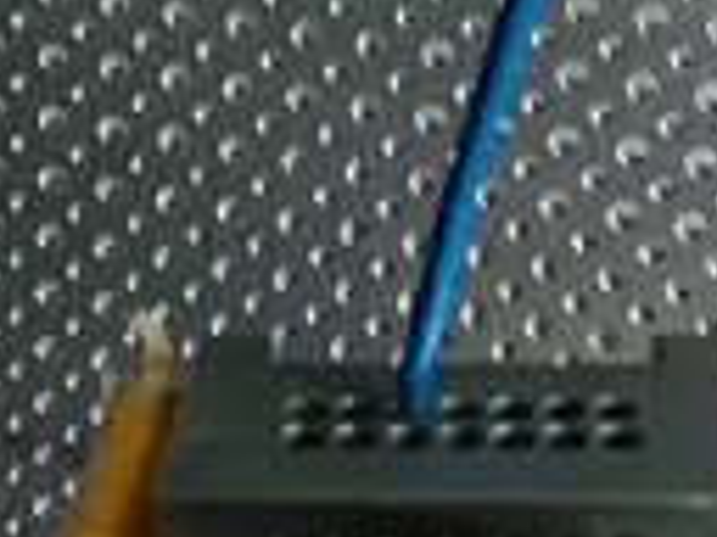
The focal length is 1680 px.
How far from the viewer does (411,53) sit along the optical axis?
48.8 centimetres

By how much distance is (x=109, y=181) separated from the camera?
531mm

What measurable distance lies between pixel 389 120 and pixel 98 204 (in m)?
0.101

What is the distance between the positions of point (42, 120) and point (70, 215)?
32mm

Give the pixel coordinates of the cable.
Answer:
(534, 13)

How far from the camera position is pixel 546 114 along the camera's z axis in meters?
0.484

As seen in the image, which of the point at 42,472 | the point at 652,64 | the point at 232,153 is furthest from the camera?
the point at 42,472

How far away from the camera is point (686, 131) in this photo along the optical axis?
47.5 cm

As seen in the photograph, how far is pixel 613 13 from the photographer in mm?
468

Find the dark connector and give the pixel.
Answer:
[467, 495]

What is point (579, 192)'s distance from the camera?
0.490m

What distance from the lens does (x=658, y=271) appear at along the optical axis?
49.3cm

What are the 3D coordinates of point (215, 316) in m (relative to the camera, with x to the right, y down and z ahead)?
(-0.045, 0.015, 0.538)

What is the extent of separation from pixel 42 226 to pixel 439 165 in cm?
13.4

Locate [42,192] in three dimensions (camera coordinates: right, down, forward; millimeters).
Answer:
(-100, -24, 538)

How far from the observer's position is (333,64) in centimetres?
49.6

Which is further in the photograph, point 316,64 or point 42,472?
point 42,472

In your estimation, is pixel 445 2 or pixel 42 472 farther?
pixel 42 472

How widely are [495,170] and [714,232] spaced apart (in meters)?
0.066
